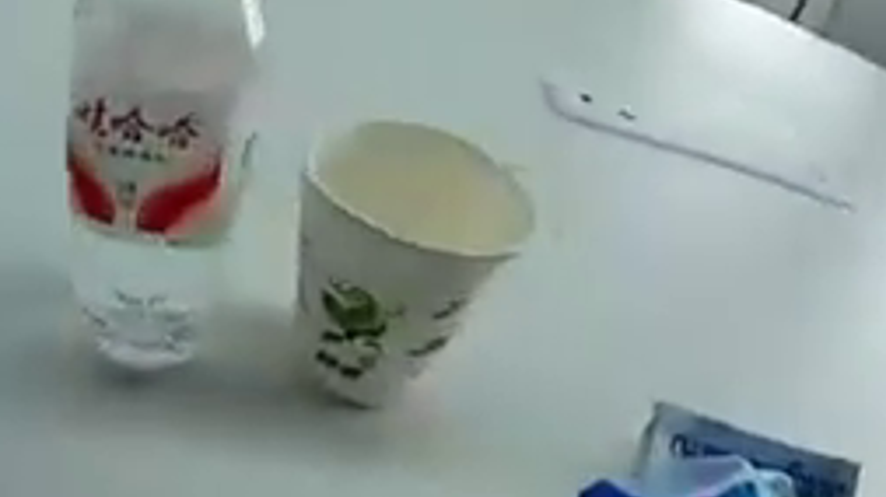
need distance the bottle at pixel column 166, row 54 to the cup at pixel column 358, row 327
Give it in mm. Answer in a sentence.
Measured in 3D, the distance from the bottle at pixel column 166, row 54 to the cup at pixel column 358, row 327 is 102mm.
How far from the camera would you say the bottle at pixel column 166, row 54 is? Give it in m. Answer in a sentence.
Along the camera's viewing axis, the bottle at pixel column 166, row 54 is 0.170m out.
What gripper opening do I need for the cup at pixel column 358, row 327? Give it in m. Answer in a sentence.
The cup at pixel column 358, row 327 measures 0.059m across.
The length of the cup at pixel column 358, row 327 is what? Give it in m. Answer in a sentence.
The span of the cup at pixel column 358, row 327 along its longest direction is 0.089m.
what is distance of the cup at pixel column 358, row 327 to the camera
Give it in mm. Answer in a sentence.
In this image, the depth of the cup at pixel column 358, row 327 is roughly 227mm.
